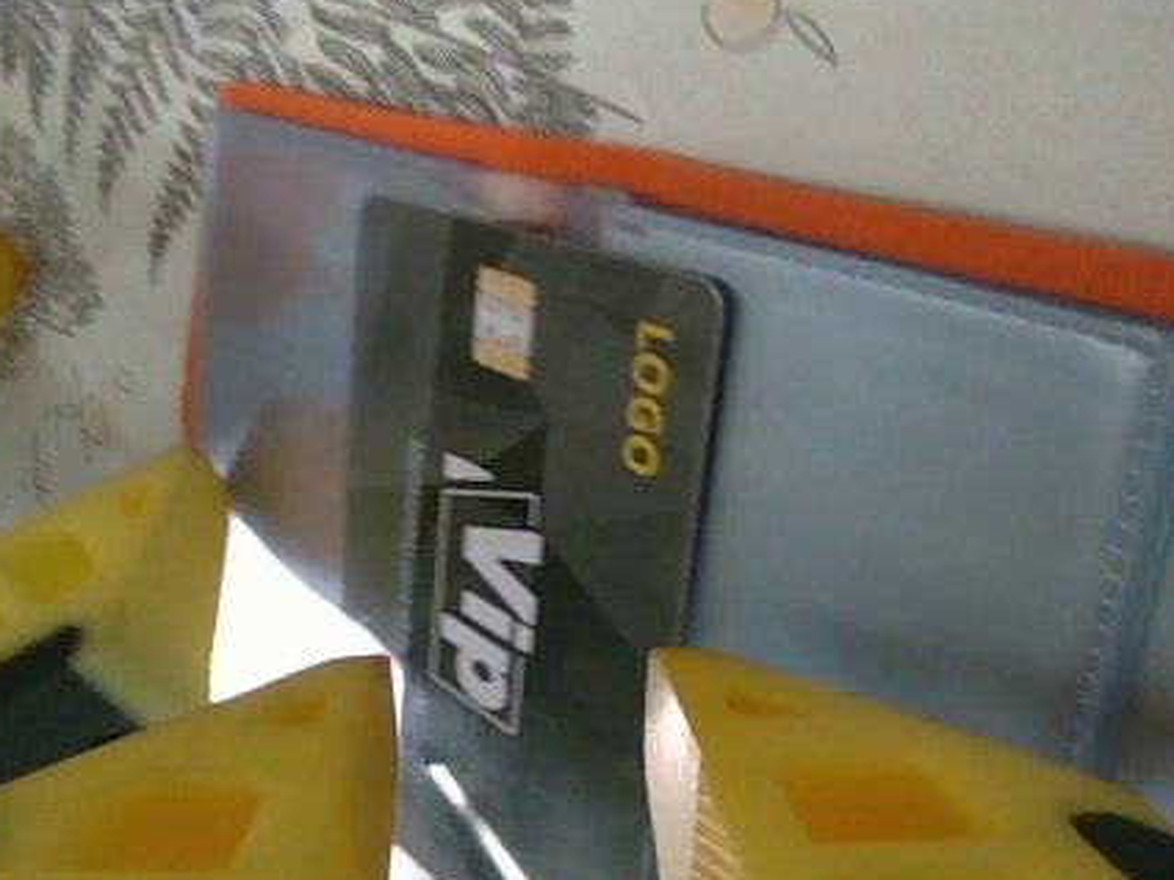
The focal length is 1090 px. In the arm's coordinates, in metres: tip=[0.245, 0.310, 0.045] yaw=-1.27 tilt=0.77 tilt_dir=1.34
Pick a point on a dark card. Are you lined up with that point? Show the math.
Dark card: pixel (544, 460)
Where the gripper would land if it went straight down: (692, 609)
Offset right in the image ≈ -0.020 m
Offset up in the image ≈ 0.014 m
Image right, in the arm's axes = (cos(yaw), sin(yaw)) = (cos(-1.27), sin(-1.27)) = (0.296, -0.955)
Image up, in the arm's axes = (-sin(yaw), cos(yaw)) = (0.955, 0.296)
Move = offset right × image right + offset up × image up = -0.020 × (0.296, -0.955) + 0.014 × (0.955, 0.296) = (0.007, 0.023) m
Goal = tip + move = (0.245, 0.310) + (0.007, 0.023) = (0.252, 0.333) m
Distance to move = √(0.007² + 0.023²) = 0.024 m
Lined up (within 0.02 m)? 0.024 ≥ 0.02, so no
